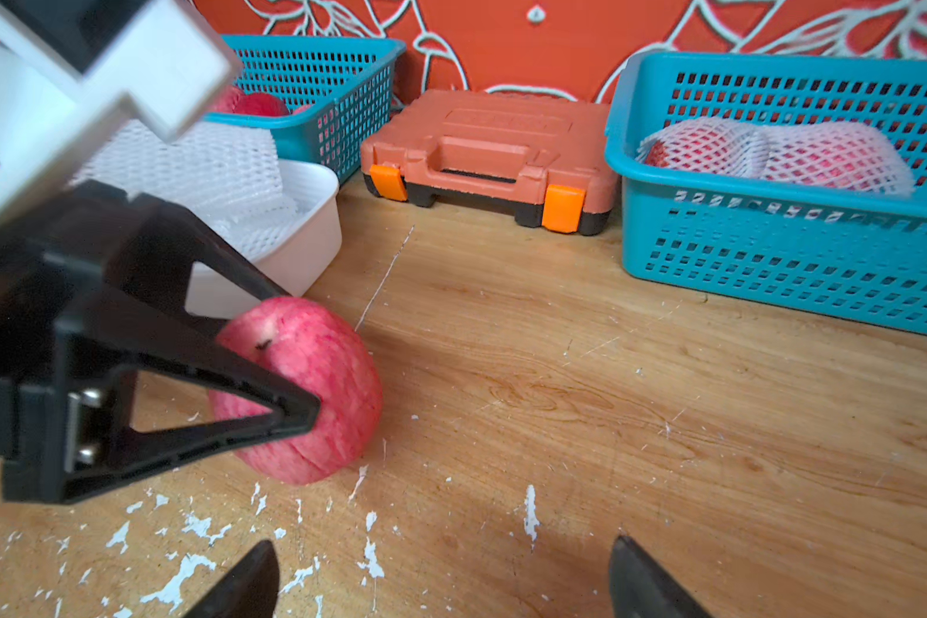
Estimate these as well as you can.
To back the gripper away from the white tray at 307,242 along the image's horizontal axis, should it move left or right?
Right

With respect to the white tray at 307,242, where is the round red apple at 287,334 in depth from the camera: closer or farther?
Closer

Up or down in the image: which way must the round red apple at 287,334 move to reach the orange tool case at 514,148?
Up

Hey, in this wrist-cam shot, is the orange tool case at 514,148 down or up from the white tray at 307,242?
Up

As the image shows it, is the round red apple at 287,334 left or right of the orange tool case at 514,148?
Left

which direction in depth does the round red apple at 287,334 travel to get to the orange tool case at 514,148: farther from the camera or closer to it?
Farther

